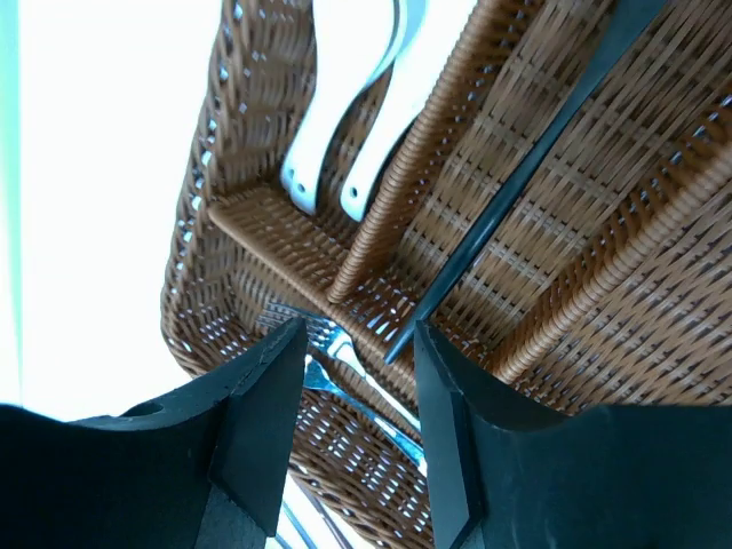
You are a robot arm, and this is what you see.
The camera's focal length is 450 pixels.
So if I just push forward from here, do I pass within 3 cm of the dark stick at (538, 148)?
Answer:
no
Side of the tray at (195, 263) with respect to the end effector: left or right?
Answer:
left
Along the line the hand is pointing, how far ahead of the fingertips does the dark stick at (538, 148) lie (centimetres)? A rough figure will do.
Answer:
7
